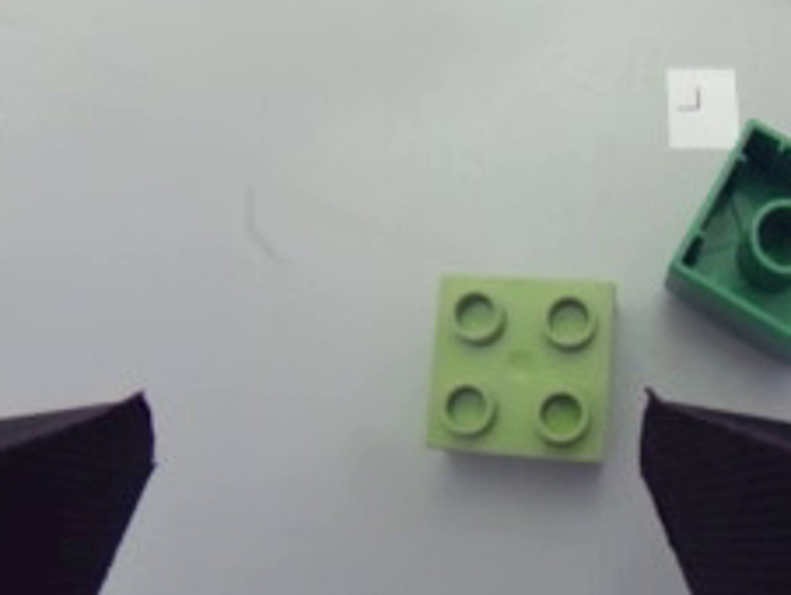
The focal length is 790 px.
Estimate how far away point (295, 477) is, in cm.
15.7
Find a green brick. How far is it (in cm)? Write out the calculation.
Location: (523, 327)
Opposite edges: (436, 359), (610, 373)
Span in the image = √((610 − 436)² + (373 − 359)²) = 175 px
True span ≈ 3.0 cm
Depth = focal length × true span ÷ span in the image = 790 × 3.0 ÷ 175 = 13.5 cm
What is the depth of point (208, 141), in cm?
18.6
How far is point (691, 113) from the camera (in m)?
0.16
